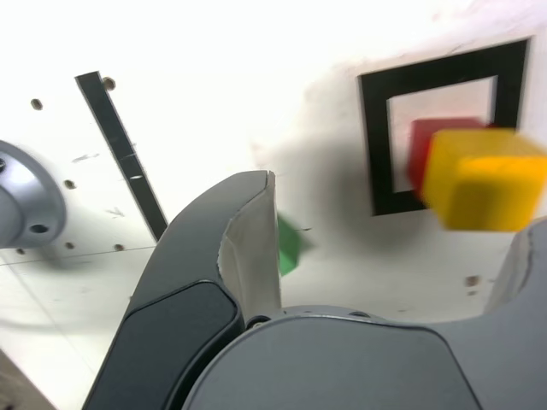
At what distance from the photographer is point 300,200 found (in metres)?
0.261

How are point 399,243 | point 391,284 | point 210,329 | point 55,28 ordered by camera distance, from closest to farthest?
point 210,329 < point 55,28 < point 399,243 < point 391,284

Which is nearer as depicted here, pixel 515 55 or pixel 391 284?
pixel 515 55

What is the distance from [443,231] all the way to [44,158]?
32.5 centimetres

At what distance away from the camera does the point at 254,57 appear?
213 mm

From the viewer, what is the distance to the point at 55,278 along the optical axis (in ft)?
1.120

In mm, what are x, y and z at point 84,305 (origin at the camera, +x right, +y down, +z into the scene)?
(-202, 108, 358)

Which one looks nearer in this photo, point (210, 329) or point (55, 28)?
point (210, 329)

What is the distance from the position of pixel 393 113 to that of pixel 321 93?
0.161 feet

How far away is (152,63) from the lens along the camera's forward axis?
8.75 inches

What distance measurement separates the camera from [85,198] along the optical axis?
285mm

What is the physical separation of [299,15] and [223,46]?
0.167ft

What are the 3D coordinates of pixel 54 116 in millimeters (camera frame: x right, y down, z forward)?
(-164, -67, 250)

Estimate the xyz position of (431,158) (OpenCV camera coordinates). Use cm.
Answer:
(9.0, -2.6, 18.7)

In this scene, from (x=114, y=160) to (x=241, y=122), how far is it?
0.109m

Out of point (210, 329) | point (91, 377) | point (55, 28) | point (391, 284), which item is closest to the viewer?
point (210, 329)

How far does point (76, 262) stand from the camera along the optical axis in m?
0.326

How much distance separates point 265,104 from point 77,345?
14.64 inches

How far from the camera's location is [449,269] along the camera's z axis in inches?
10.89

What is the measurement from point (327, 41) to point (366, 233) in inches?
5.74

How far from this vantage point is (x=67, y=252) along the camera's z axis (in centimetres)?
32.1

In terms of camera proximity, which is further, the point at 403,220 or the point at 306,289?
the point at 306,289

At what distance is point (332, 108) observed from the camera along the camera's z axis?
0.731 feet
